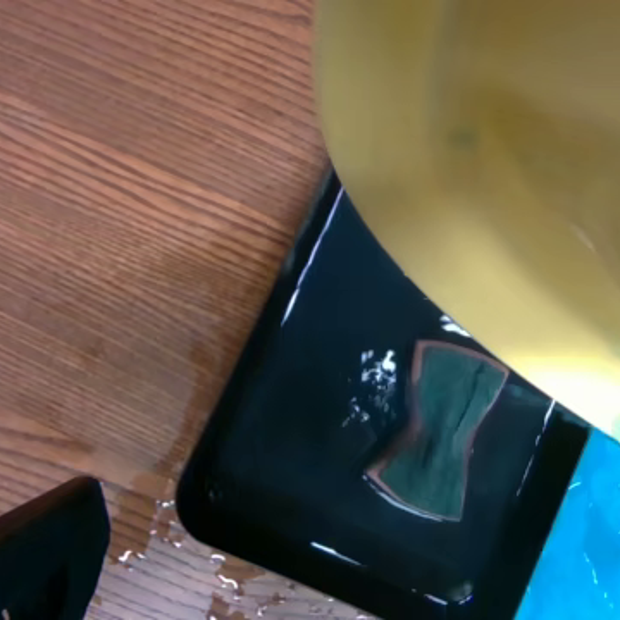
<question>Is the straight-line separation between the dark green sponge near (438, 433) and the gripper's fingertips more than 300 mm? Return a boolean.</question>
<answer>False</answer>
<question>Relative to the smaller black tray near (293, 433), is the gripper positioned on the left or the right in this image?</question>
<answer>right</answer>
